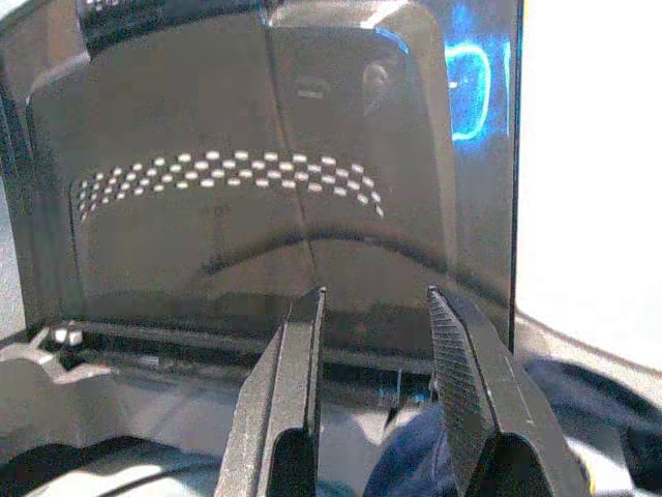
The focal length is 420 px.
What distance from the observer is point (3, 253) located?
38.6cm

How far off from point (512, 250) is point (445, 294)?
17.4 centimetres

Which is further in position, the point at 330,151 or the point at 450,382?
the point at 330,151

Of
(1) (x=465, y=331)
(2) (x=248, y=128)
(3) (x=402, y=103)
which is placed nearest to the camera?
(1) (x=465, y=331)

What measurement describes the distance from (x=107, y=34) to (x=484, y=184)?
29.2cm

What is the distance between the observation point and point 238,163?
295 millimetres

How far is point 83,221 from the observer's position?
366mm

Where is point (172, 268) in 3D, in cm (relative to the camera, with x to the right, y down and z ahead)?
(-13.1, 2.0, 34.6)

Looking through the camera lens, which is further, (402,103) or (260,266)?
(260,266)

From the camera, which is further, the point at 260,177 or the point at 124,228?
the point at 124,228

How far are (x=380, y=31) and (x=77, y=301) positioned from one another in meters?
0.35

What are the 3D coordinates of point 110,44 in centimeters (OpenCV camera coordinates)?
(-16.6, -14.9, 31.2)

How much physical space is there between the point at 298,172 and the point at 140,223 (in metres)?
0.15

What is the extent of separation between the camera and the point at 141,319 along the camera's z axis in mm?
371

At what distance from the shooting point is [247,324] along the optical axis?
331mm

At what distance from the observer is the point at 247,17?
267mm

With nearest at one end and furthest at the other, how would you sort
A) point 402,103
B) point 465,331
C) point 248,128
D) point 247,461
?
1. point 247,461
2. point 465,331
3. point 402,103
4. point 248,128

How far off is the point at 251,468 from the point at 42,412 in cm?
40.8

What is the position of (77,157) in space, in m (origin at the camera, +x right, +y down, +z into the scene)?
(-0.215, -0.073, 0.353)

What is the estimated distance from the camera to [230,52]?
276 millimetres

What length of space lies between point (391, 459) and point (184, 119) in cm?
26.0

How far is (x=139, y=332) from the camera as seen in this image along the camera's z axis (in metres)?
0.34

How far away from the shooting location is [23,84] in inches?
13.99
